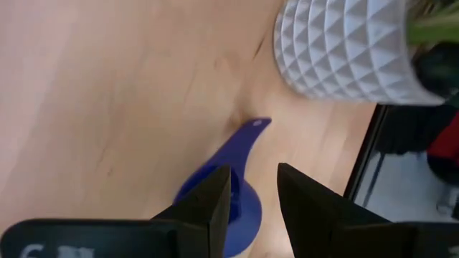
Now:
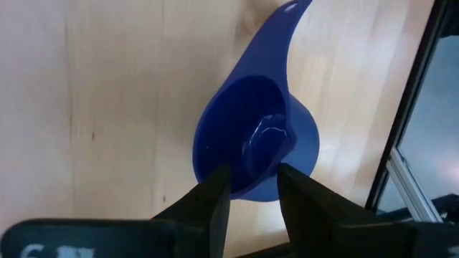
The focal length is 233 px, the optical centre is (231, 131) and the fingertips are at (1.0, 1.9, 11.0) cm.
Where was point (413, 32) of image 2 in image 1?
[351, 151]
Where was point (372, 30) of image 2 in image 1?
[321, 143]
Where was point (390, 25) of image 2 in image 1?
[334, 142]
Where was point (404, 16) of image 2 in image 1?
[345, 139]
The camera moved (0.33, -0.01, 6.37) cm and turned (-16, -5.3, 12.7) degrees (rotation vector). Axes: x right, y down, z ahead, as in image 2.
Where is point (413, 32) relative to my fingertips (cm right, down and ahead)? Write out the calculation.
Match in image 1: (351, 151)
Lens distortion: small
Without the rotation = (351, 151) rotated by (16, 5.3, -12.7) degrees = (378, 53)
Disparity in x = 378 − 413 = -35 px
Pixels from centre = 378 − 231 = 147 px
Depth = (focal length × move right − pixels from centre × move ahead) ÷ disparity = (233 × 0.33 − 147 × 6.37) ÷ (-35) = (76.89 − 936.39) ÷ (-35) = -859.5 ÷ (-35) = 24.6 cm
Right of the camera ≈ 19.5 cm
Down from the camera ≈ -10.5 cm
From the fingertips = (right, down, depth) − fingertips = (19.5, -10.5, 24.6) − (1.0, 1.9, 11.0) = (18.5, -12.4, 13.6) cm
Is that point where the fingertips would close? no
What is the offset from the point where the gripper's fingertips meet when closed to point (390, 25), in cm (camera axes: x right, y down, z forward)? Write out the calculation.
Match in image 1: (334, 142)
Lens distortion: small
Without the rotation = (334, 142) rotated by (16, 5.3, -12.7) degrees = (358, 47)
Disparity in x = 358 − 390 = -32 px
Pixels from centre = 358 − 231 = 127 px
Depth = (focal length × move right − pixels from centre × move ahead) ÷ disparity = (233 × 0.33 − 127 × 6.37) ÷ (-32) = (76.89 − 808.99) ÷ (-32) = -732.1 ÷ (-32) = 22.9 cm
Right of the camera ≈ 15.8 cm
Down from the camera ≈ -10.5 cm
From the fingertips = (right, down, depth) − fingertips = (15.8, -10.5, 22.9) − (1.0, 1.9, 11.0) = (14.8, -12.4, 11.9) cm
Is that point where the fingertips would close? no
